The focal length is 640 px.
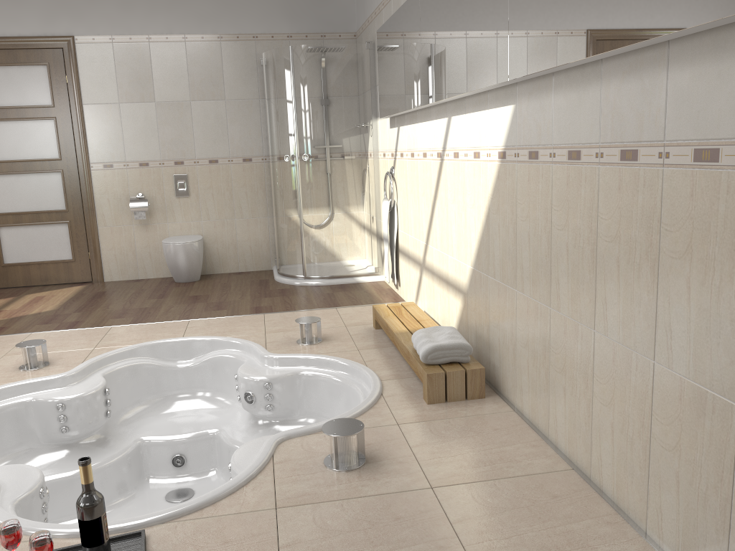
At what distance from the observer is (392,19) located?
398 centimetres

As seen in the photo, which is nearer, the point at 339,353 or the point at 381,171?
the point at 339,353

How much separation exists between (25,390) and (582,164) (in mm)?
2809

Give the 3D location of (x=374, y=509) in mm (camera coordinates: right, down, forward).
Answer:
(21, 717, 1946)

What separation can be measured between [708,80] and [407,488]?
56.7 inches

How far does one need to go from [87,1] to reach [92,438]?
388 centimetres

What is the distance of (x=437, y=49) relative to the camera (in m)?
3.08

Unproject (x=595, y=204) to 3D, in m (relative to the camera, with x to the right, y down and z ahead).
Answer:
(0.68, -0.21, 1.91)

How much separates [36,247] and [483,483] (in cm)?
501

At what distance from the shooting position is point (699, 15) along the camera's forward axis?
1294 mm

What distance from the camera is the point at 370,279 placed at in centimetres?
531

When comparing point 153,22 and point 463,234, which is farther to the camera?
point 153,22

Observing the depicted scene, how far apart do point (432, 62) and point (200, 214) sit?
329 centimetres

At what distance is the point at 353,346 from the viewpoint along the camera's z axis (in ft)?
11.7

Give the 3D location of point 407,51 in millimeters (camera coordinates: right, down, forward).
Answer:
(229, -1291, 3663)

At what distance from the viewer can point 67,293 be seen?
212 inches

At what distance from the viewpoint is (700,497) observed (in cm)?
153

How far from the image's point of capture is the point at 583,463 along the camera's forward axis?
210 centimetres

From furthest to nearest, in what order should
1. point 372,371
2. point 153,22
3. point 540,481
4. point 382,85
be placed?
point 153,22 > point 382,85 > point 372,371 > point 540,481

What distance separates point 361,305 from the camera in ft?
14.8

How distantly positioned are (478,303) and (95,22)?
4.36m

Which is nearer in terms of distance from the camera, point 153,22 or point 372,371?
point 372,371

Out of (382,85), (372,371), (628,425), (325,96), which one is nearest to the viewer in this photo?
(628,425)
